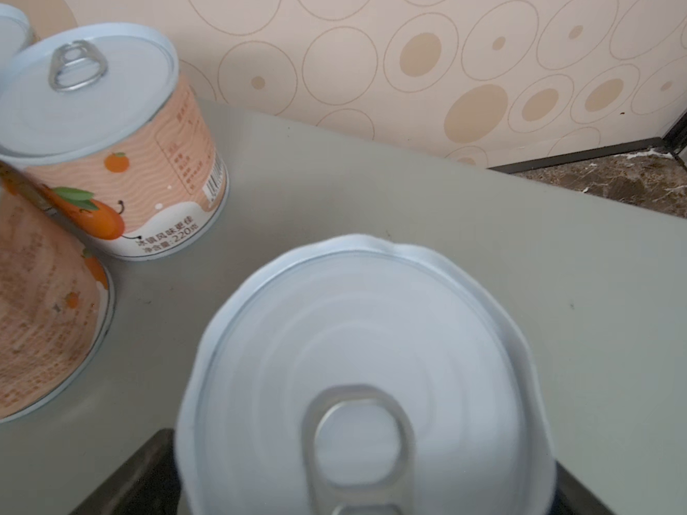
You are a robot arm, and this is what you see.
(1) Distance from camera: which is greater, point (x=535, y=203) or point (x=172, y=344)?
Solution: point (x=535, y=203)
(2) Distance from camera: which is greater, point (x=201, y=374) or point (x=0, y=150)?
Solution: point (x=0, y=150)
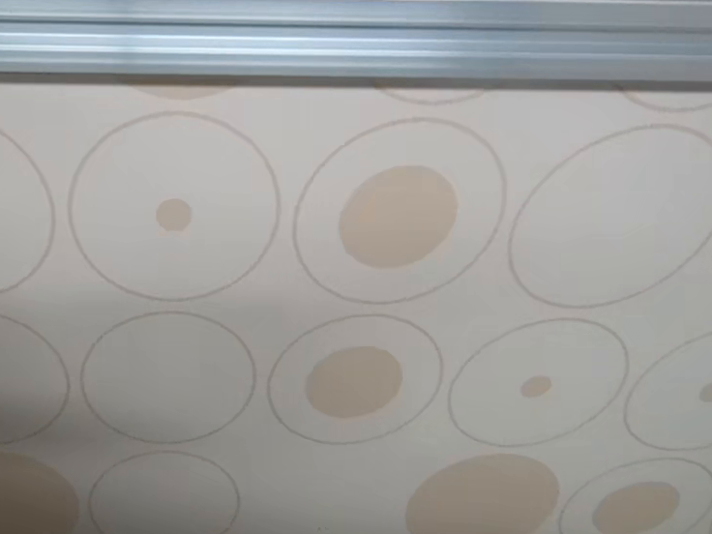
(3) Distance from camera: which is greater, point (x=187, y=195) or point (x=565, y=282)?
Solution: point (x=565, y=282)
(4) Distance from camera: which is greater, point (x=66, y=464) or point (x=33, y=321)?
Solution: point (x=66, y=464)
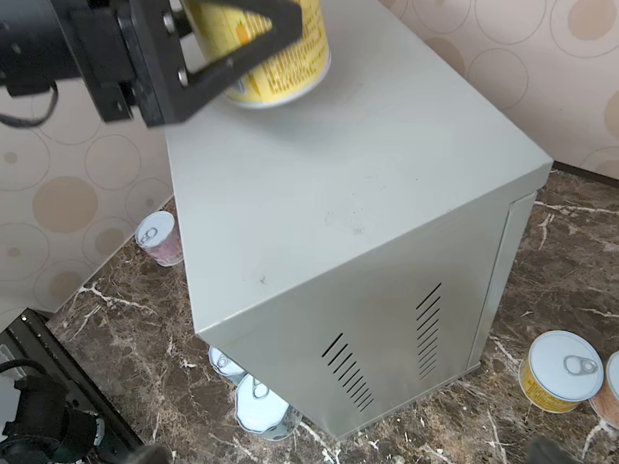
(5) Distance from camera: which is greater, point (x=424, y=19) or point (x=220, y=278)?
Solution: point (x=424, y=19)
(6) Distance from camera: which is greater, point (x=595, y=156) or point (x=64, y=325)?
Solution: point (x=64, y=325)
